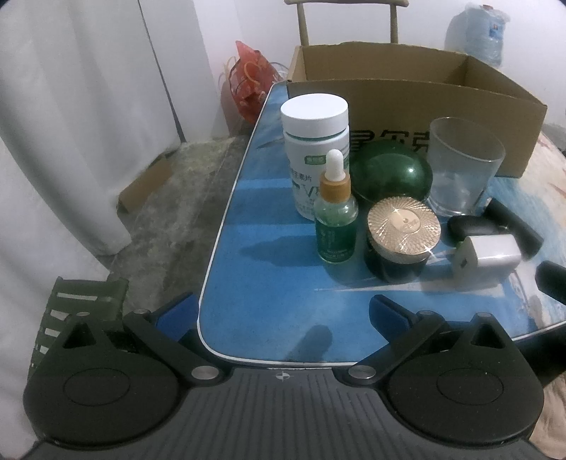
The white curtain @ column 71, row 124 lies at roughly 64.3 centimetres from the camera.
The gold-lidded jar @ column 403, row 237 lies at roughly 17.1 centimetres from the camera.
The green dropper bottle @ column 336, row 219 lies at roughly 17.7 centimetres from the camera.
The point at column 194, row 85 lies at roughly 108.3 centimetres from the camera.
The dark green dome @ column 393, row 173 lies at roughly 20.8 centimetres from the camera.
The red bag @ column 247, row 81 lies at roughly 103.6 centimetres from the camera.
